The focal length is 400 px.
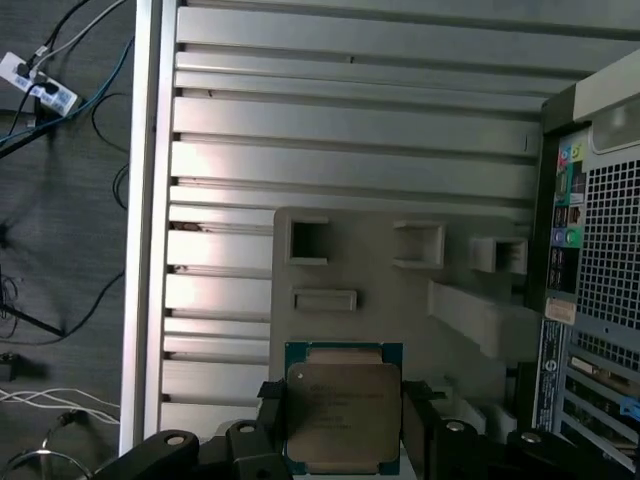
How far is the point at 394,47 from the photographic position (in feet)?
1.157

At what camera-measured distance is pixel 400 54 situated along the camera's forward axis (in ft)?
1.159

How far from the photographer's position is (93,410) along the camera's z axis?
1.192 meters

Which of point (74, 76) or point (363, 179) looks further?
point (74, 76)

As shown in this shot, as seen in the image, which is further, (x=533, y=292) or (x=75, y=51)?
(x=75, y=51)

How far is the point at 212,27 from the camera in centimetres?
34.8

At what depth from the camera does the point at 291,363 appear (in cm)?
14.9

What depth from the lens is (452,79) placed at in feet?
1.166

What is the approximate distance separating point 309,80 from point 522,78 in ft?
0.637

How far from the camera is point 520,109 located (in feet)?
1.174

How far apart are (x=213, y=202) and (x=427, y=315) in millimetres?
219

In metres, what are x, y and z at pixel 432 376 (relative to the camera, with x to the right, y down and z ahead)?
(0.103, 0.120, 0.360)

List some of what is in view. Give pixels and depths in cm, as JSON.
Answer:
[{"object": "grey parts holder", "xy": [370, 271], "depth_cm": 35.5}, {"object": "floor", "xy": [88, 352], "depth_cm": 118.3}, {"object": "cpu", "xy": [342, 412], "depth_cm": 14.2}]

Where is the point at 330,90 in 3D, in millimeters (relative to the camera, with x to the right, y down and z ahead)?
(10, -138, 354)

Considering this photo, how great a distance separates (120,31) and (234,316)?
1.160 metres

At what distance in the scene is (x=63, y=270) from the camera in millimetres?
1169

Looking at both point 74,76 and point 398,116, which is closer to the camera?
point 398,116
